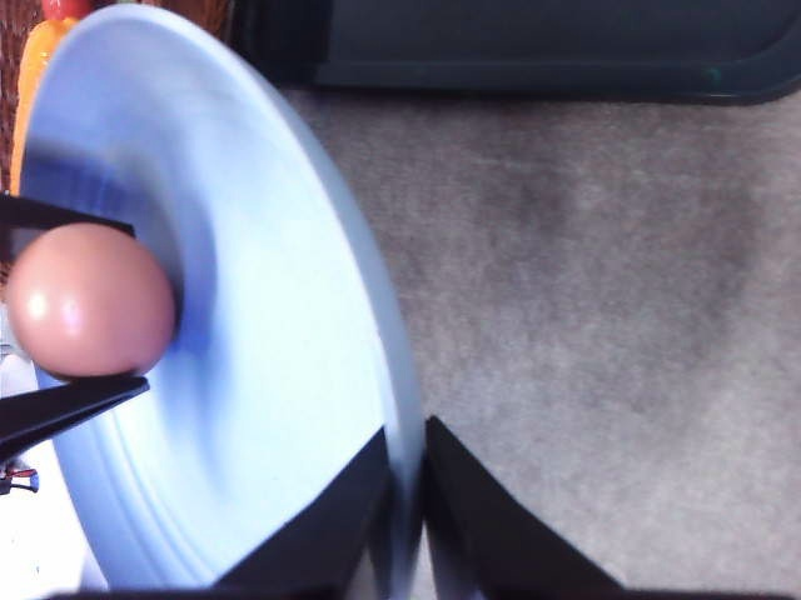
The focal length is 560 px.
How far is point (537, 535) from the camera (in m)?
0.076
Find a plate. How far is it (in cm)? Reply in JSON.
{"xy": [159, 134], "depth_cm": 17.0}
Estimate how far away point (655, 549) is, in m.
0.187
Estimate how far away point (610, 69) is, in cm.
19.0
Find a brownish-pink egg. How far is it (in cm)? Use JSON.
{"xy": [90, 303], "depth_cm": 16.5}
